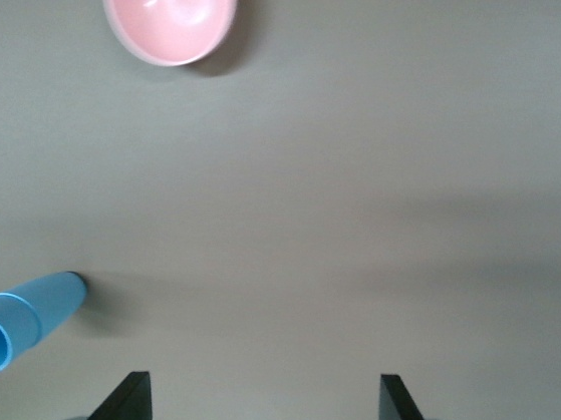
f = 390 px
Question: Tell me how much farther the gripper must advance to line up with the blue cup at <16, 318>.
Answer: 27.2 cm

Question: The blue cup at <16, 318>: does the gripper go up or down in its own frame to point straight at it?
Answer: down

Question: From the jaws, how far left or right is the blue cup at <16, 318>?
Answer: 30.3 cm left

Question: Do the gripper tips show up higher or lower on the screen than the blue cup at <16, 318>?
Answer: lower

